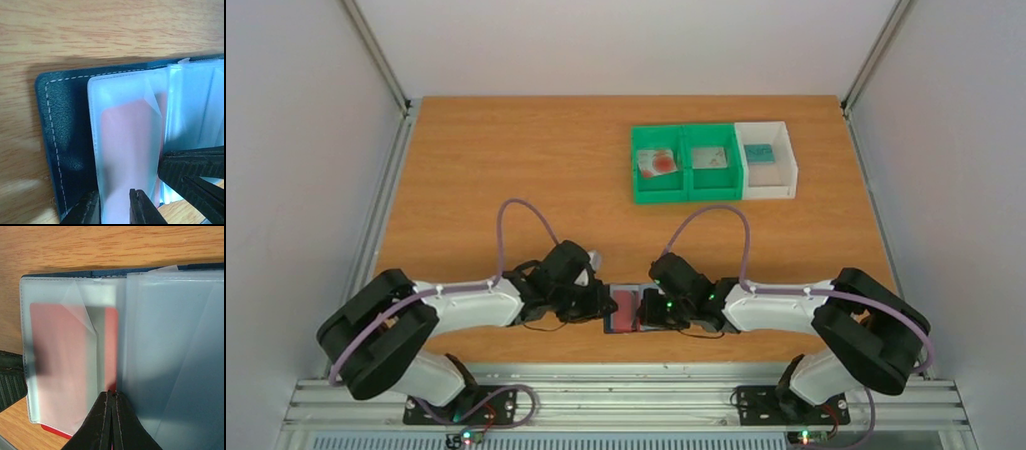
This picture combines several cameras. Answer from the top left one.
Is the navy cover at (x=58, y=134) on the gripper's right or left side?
left
